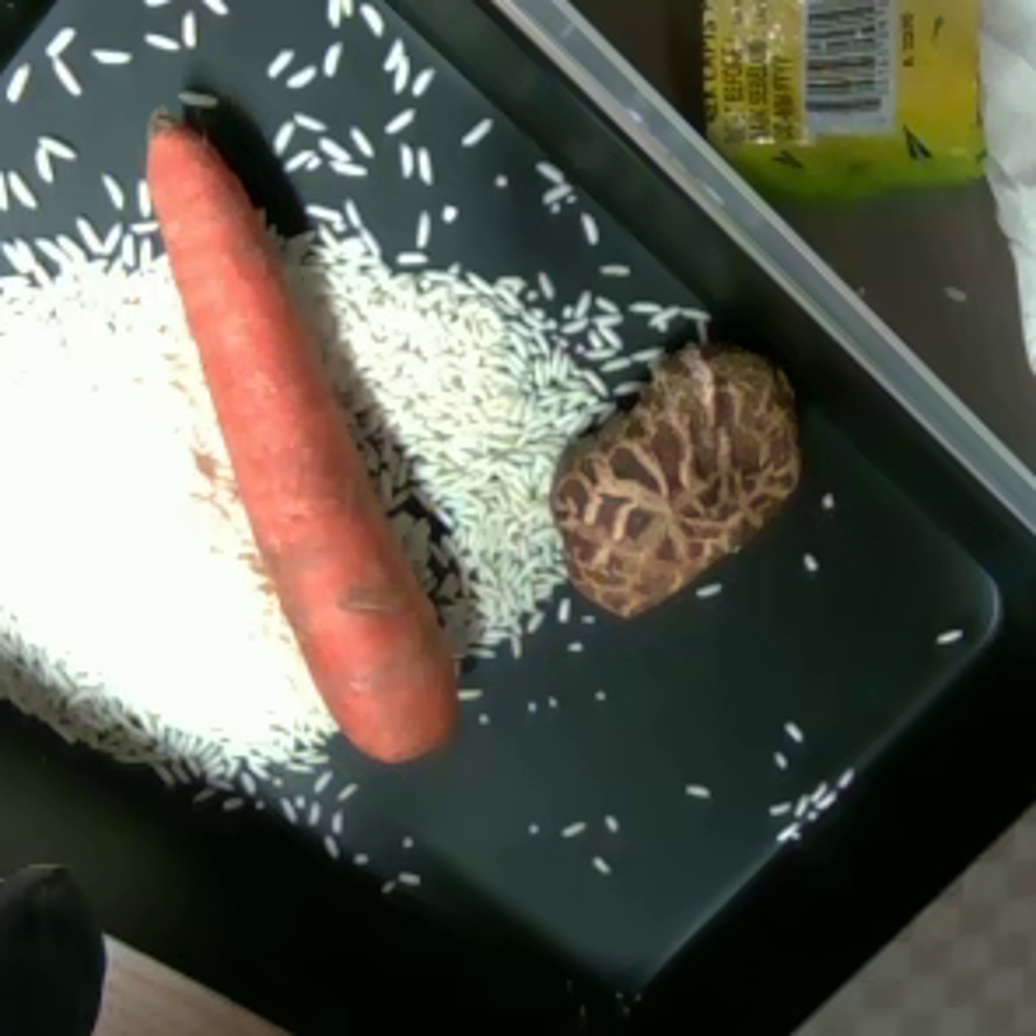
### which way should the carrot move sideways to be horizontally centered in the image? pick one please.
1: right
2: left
1

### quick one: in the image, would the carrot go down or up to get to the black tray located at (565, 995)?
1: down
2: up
1

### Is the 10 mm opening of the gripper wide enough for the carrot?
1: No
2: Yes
1

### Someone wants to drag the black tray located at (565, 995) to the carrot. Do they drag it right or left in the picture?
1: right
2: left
2

